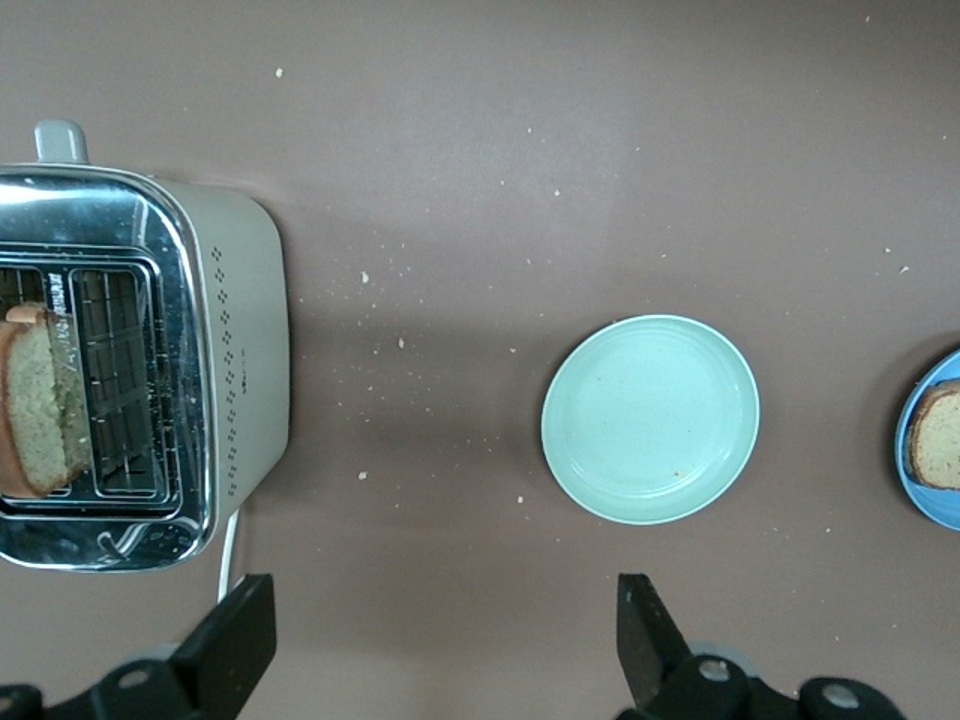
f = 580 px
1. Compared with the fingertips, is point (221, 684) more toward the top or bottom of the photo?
Bottom
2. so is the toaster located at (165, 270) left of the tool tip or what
Yes
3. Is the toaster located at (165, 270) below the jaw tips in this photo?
No
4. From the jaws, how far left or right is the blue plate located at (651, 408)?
Right 0.164 metres
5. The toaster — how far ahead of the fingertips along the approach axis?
Around 0.170 metres
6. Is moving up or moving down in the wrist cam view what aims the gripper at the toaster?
Up
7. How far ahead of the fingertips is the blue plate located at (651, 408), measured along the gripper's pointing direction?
Around 0.376 metres
